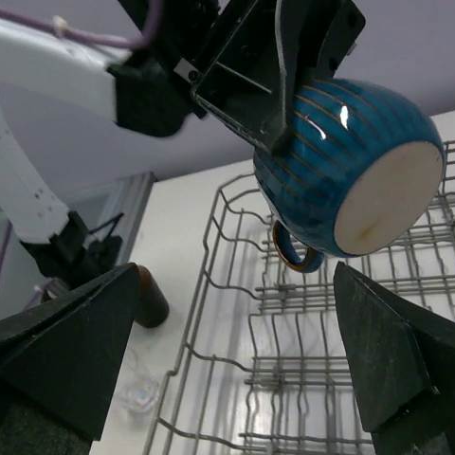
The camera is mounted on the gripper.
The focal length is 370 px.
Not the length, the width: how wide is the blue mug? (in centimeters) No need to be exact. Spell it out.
eight centimetres

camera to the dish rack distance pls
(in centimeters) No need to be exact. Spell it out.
forty-four centimetres

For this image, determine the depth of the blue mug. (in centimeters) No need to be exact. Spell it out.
fifteen centimetres

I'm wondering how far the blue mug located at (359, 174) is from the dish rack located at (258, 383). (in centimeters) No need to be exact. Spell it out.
thirty-five centimetres

